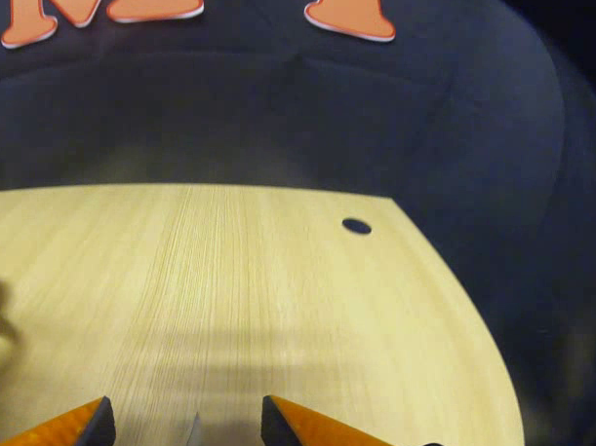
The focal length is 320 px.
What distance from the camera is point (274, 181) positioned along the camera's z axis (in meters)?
0.617

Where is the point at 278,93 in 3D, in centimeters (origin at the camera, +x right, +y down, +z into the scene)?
(-1.3, -24.8, 49.7)

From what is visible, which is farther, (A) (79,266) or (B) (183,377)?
(A) (79,266)

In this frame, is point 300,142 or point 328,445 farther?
point 300,142

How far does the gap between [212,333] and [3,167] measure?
0.637 meters

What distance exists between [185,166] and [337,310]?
40.7cm

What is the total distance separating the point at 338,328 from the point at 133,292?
0.240 metres

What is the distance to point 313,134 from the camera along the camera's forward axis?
1.829 ft

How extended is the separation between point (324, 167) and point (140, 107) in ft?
1.164

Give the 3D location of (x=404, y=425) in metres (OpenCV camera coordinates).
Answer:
(0.126, 0.199, 0.232)

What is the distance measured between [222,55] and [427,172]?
0.462m

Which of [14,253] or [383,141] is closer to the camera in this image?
[14,253]

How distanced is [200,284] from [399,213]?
0.444 meters

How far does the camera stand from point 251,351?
0.904ft

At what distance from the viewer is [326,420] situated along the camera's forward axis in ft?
0.380

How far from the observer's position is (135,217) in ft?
1.512

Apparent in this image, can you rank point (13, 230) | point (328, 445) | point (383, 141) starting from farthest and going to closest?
point (383, 141) → point (13, 230) → point (328, 445)

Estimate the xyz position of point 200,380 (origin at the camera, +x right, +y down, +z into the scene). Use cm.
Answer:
(-7.7, 15.6, 23.3)

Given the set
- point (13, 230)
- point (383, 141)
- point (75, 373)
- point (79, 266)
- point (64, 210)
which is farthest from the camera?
point (383, 141)

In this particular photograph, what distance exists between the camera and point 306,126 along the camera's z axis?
1.789ft

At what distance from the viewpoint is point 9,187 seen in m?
0.494

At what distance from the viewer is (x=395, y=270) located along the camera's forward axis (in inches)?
17.81

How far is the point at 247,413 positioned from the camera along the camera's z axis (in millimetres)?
214
